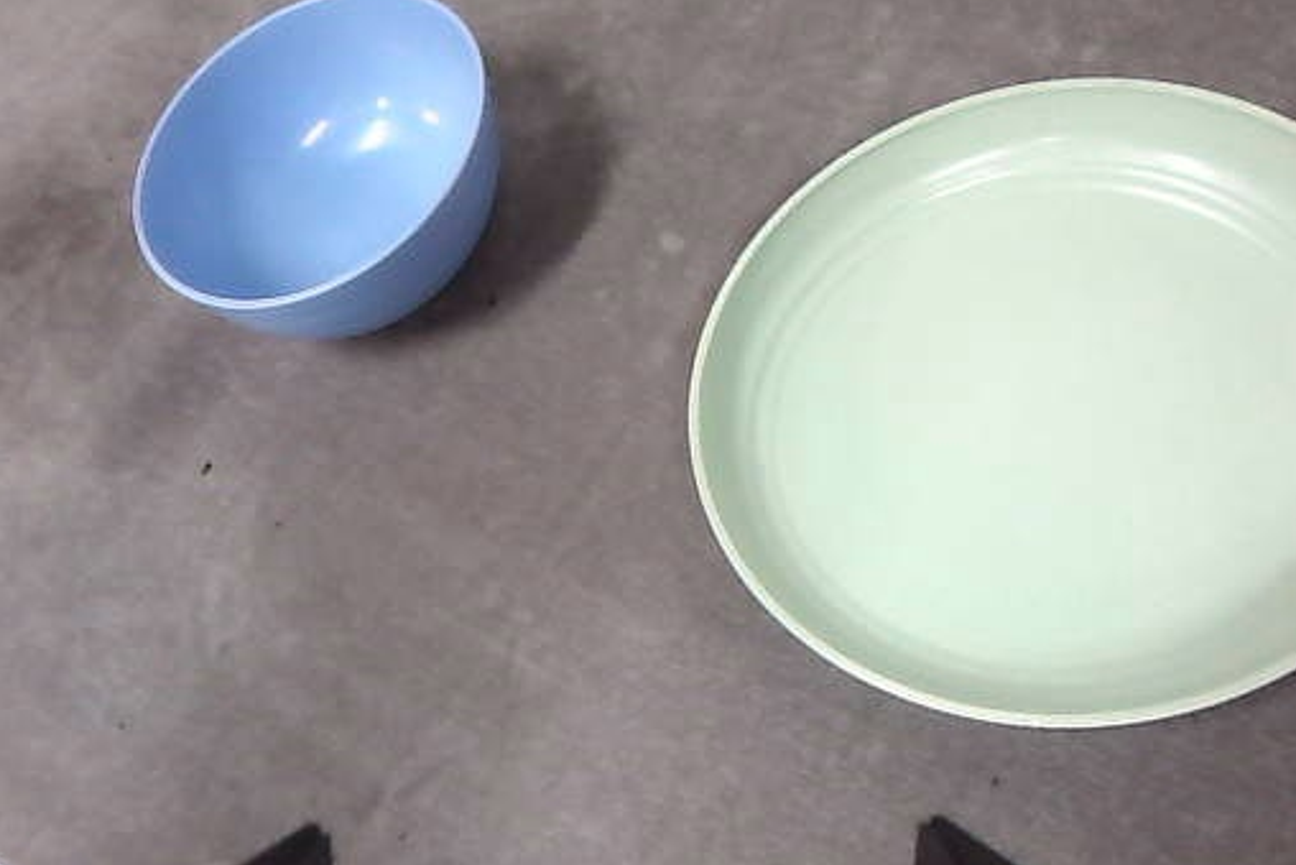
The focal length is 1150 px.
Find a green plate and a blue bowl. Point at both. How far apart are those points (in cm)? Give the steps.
Green plate: pixel (1057, 371), depth ≈ 33.5 cm
Blue bowl: pixel (322, 167), depth ≈ 44.8 cm
Gap in the image plane ≈ 26.2 cm
Depth gap = 44.8 − 33.5 = 11.3 cm
Straight-line distance = √(gap in the image plane² + depth gap²) = √(26.2² + 11.3²) = 28.5 cm
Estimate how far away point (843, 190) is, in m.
0.362
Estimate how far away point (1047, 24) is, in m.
0.389
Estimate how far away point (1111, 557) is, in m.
0.311
